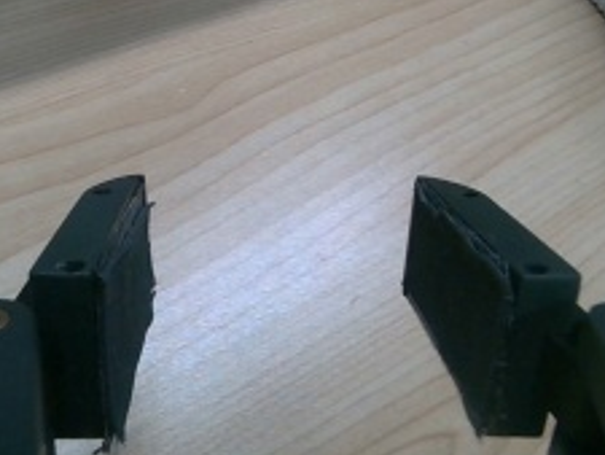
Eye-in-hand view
checking depth order, the surface at (x=568, y=391) or the surface at (x=603, y=286) nearer the camera?
the surface at (x=568, y=391)
Quick one: depth of the surface at (x=555, y=162) in centimeters?
21.7 cm
What distance separates the surface at (x=568, y=391) from the surface at (x=603, y=286) in centimeters?
12.8 cm
What depth does the camera see the surface at (x=33, y=74) at in centimeters?
17.6 cm
